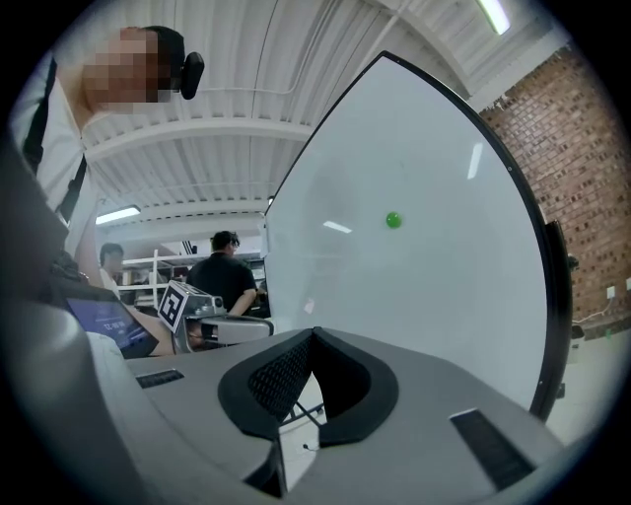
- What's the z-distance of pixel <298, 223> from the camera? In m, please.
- Roughly 0.721 m.
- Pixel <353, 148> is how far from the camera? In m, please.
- Roughly 0.414 m.
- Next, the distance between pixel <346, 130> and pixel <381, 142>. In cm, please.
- Roughly 17.4 cm.
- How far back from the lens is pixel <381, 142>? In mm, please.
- Roughly 332 mm.
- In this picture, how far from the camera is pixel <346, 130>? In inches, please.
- Roughly 17.0 in.
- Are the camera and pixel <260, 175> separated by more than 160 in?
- No.
